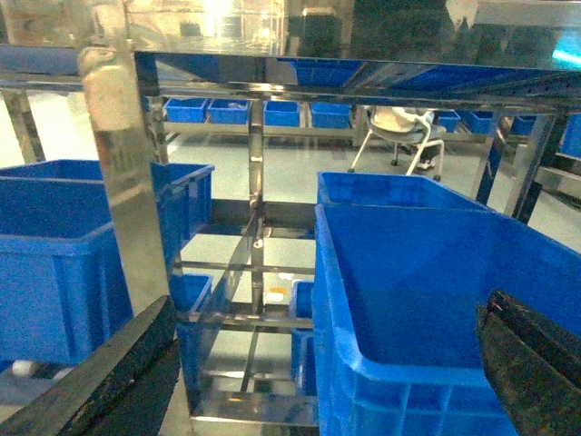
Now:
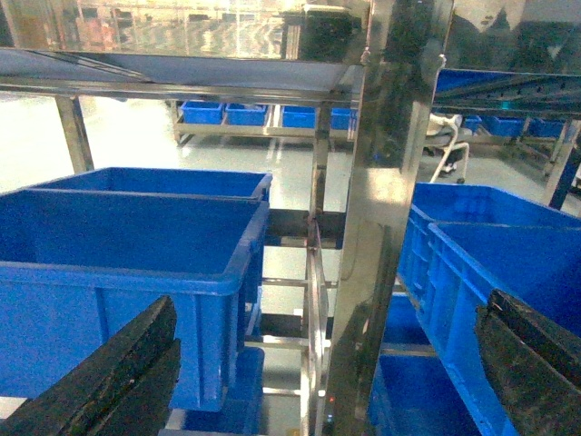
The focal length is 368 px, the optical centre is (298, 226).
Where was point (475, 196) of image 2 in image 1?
[409, 186]
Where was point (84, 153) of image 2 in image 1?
[33, 145]
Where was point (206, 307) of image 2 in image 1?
[67, 267]
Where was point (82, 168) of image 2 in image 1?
[32, 159]
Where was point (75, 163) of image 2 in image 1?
[26, 155]
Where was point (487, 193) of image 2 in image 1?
[420, 184]
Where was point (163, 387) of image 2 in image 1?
on the gripper
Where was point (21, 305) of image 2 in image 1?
out of view
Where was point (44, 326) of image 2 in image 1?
out of view
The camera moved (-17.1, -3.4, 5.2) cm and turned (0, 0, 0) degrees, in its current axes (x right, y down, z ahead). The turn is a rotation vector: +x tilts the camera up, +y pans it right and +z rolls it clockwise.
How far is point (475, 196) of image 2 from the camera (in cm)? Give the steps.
Match in image 1: (409, 186)
Lens distortion: small
With the camera's turn undone = (409, 186) rotated by (0, 0, 0) degrees = (409, 186)
Disparity in x = 409 - 475 = -66 px
Pixels from centre = 409 - 298 = 111 px
Depth = (focal length × move right - pixels from centre × move ahead) / disparity = (368 × (-17.1) - 111 × 5.2) / (-66) = (-6292.8 - 577.2) / (-66) = -6870 / (-66) = 104.1 cm
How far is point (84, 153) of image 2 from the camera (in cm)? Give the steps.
Match in image 1: (33, 145)
Lens distortion: small
With the camera's turn undone = (33, 145) rotated by (0, 0, 0) degrees = (33, 145)
Disparity in x = 33 - 84 = -51 px
Pixels from centre = 33 - 298 = -265 px
Depth = (focal length × move right - pixels from centre × move ahead) / disparity = (368 × (-17.1) - (-265) × 5.2) / (-51) = (-6292.8 - (-1378)) / (-51) = -4914.8 / (-51) = 96.4 cm
